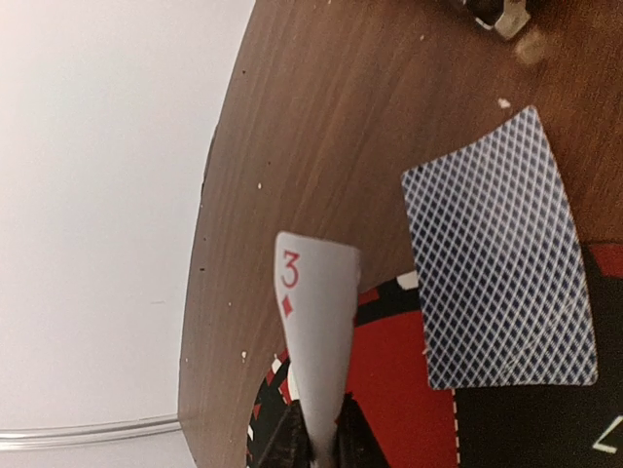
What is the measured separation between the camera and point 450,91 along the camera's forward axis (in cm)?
11.5

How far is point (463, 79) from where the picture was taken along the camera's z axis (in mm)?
109

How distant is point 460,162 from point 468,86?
0.033 m

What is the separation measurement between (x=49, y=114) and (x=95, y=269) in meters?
0.195

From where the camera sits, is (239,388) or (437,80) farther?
(239,388)

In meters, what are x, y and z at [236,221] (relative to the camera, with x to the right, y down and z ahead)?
(-0.072, -0.019, 0.272)

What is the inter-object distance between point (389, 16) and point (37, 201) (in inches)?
14.83

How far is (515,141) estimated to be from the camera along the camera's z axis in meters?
0.089

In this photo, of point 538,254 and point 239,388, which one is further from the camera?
point 239,388

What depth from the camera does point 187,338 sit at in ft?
1.337

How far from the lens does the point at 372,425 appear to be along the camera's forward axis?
141 mm

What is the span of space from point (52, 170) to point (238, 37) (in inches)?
9.66

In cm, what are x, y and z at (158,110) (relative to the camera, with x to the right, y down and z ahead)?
(-17.1, -13.9, 29.6)

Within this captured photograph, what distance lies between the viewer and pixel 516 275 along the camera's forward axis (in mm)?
90

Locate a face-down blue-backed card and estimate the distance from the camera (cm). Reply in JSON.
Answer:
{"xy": [497, 255], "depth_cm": 9.5}

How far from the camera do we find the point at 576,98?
0.076m

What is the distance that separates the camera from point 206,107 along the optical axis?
32.0 cm

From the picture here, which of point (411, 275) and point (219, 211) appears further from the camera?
point (219, 211)
